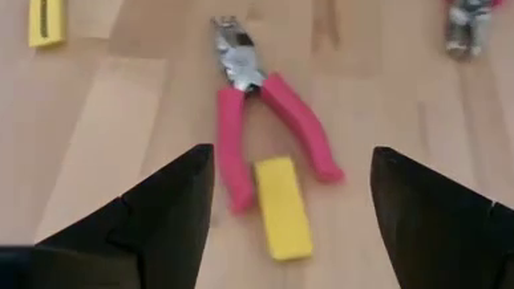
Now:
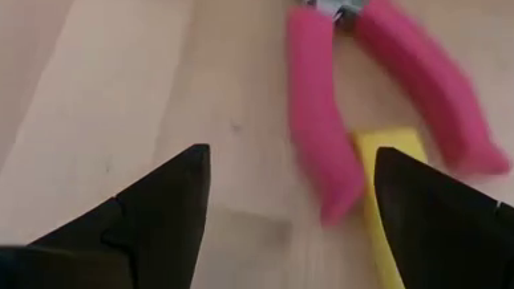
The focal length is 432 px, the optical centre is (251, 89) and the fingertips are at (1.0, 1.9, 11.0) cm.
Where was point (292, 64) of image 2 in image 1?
[217, 122]
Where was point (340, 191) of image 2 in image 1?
[240, 194]
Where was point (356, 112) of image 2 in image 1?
[261, 148]
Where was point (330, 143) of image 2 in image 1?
[235, 168]
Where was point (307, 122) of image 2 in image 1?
[224, 157]
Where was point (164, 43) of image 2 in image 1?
[144, 113]
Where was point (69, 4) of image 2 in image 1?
[87, 93]
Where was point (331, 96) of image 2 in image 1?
[238, 140]
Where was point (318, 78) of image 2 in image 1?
[230, 130]
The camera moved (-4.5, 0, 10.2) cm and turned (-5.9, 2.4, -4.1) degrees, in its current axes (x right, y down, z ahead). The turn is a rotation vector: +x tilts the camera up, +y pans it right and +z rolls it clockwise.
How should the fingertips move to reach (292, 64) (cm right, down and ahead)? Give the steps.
Same point in image 1: (217, 122)
Lens distortion: small
With the camera's turn undone = (217, 122) rotated by (5.9, -2.4, 4.1) degrees = (198, 74)
Parallax in x = 198 - 292 = -94 px
Pixels from centre = 198 - 251 = -53 px
Depth = (focal length × move right - pixels from centre × move ahead) / parallax = (432 × (-4.5) - (-53) × 10.2) / (-94) = (-1944 - (-540.6)) / (-94) = -1403.4 / (-94) = 14.9 cm
Right of the camera = (x - centre x) × depth / focal length = (292 - 251) × 14.9 / 432 = 1.4 cm
Down from the camera = (y - centre y) × depth / focal length = (64 - 89) × 14.9 / 432 = -0.9 cm
From the fingertips = (right, down, depth) - fingertips = (1.4, -0.9, 14.9) - (1.0, 1.9, 11.0) = (0.4, -2.8, 3.9) cm
Would the fingertips close on that exact spot? no
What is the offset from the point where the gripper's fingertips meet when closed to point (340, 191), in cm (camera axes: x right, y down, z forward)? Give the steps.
Same point in image 1: (240, 194)
Lens distortion: small
With the camera's turn undone = (240, 194) rotated by (5.9, -2.4, 4.1) degrees = (216, 146)
Parallax in x = 216 - 340 = -124 px
Pixels from centre = 216 - 251 = -35 px
Depth = (focal length × move right - pixels from centre × move ahead) / parallax = (432 × (-4.5) - (-35) × 10.2) / (-124) = (-1944 - (-357)) / (-124) = -1587 / (-124) = 12.8 cm
Right of the camera = (x - centre x) × depth / focal length = (340 - 251) × 12.8 / 432 = 2.6 cm
Down from the camera = (y - centre y) × depth / focal length = (191 - 89) × 12.8 / 432 = 3.0 cm
From the fingertips = (right, down, depth) - fingertips = (2.6, 3.0, 12.8) - (1.0, 1.9, 11.0) = (1.6, 1.1, 1.8) cm
Would the fingertips close on that exact spot? maybe
